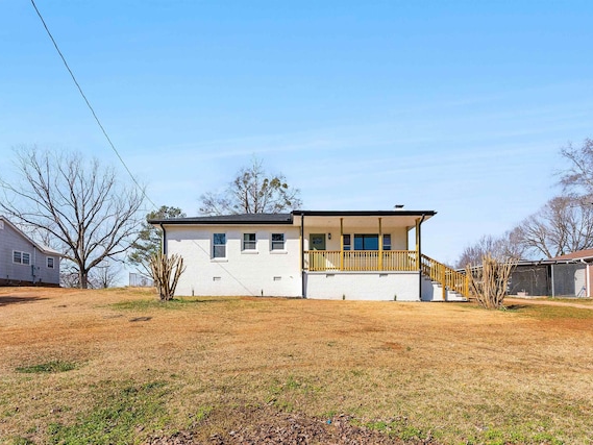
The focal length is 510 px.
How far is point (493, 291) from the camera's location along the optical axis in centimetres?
1713

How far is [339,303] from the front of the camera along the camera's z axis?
60.3ft

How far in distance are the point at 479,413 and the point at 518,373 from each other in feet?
7.01

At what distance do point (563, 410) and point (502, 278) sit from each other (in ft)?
39.7

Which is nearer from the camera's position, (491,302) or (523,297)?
(491,302)

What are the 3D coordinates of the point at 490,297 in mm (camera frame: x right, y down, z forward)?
(6570, 2545, 17210)

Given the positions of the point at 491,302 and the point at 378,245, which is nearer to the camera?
the point at 491,302

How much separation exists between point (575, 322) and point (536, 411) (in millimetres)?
9110

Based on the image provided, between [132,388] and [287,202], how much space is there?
38.2 metres

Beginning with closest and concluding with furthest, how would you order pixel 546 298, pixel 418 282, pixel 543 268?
pixel 418 282 → pixel 546 298 → pixel 543 268

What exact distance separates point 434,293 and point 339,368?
15.7 metres

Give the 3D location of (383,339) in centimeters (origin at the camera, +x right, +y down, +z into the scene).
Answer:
(171, 231, 1006)

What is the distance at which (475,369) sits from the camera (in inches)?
294

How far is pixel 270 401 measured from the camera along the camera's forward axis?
5883 millimetres

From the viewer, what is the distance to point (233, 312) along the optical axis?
48.4 feet

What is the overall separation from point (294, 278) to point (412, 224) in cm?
589

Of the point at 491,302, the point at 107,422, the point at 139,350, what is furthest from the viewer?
the point at 491,302

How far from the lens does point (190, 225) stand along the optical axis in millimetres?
22894

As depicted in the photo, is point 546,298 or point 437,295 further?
point 546,298

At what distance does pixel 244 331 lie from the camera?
430 inches

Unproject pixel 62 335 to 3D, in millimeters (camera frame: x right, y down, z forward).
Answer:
(-4732, 2274, 10369)

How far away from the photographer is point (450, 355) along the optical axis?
333 inches

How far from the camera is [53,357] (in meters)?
8.12
